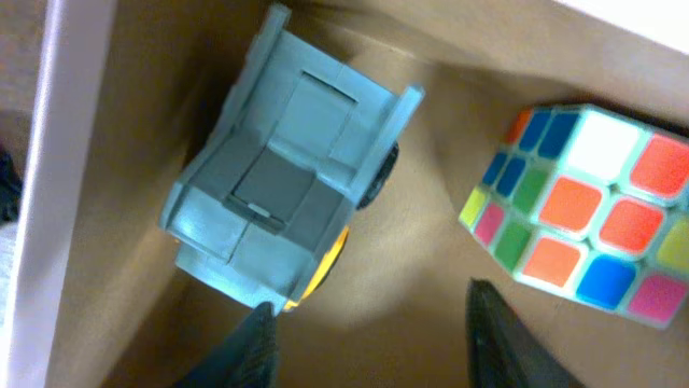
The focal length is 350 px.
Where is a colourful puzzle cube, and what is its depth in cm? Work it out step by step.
Pixel: (575, 213)
Endpoints: (559, 295), (622, 117)
Size in pixels = sqrt((622 - 559)^2 + (295 - 117)^2) = 189 px
True size: about 5.9 cm
Depth = focal length * true size / size in pixels = 350 * 5.9 / 189 = 10.9 cm
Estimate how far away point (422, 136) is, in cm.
16.1
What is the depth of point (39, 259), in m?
0.074
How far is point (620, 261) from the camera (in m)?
0.111
